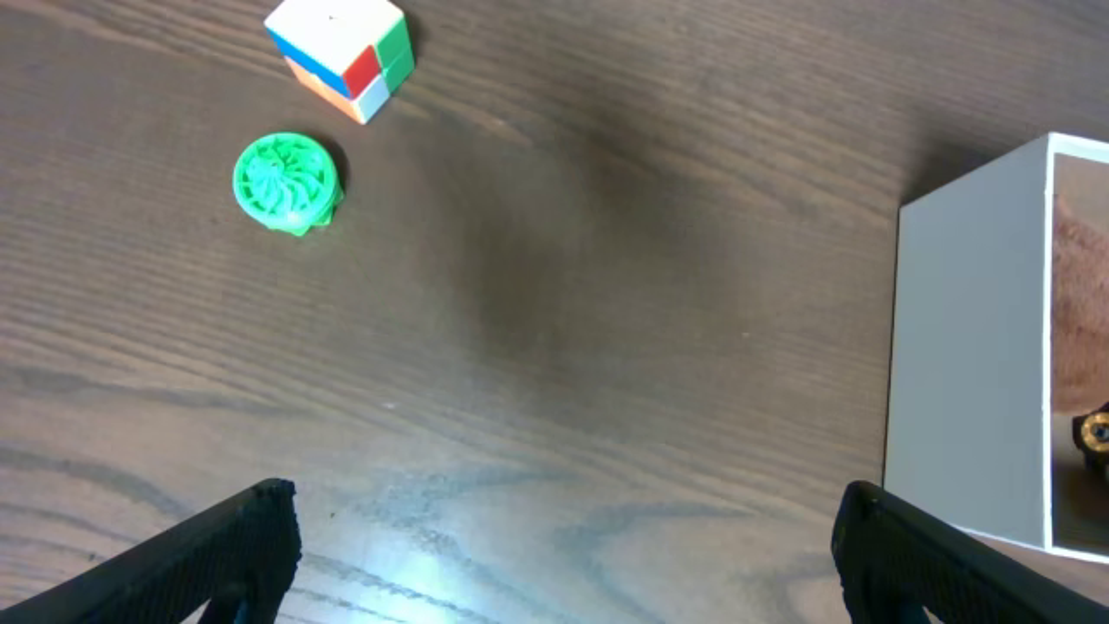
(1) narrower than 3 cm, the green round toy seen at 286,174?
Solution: nope
